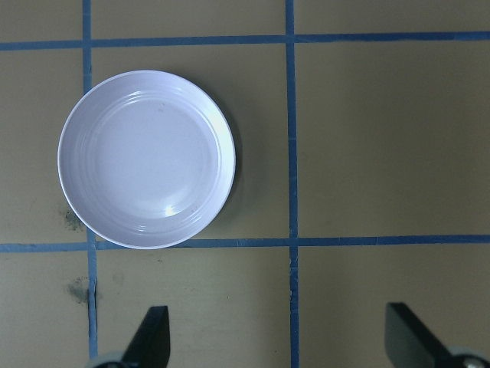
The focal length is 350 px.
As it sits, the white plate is 1.0 in tall.
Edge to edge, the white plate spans 7.7 in.
